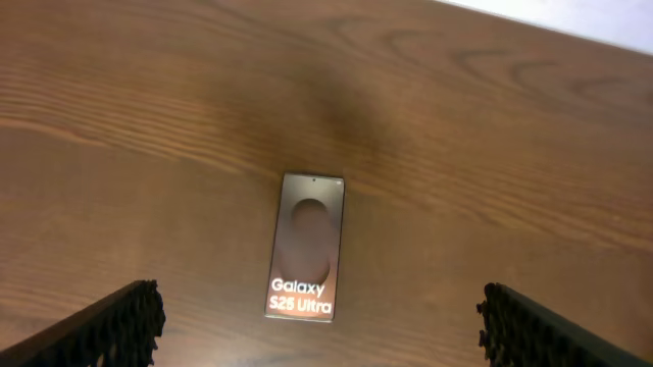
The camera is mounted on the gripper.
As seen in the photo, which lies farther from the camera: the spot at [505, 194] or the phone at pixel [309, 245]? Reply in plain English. Comparing how far the spot at [505, 194] and the phone at pixel [309, 245] are from the camera, the farther is the spot at [505, 194].
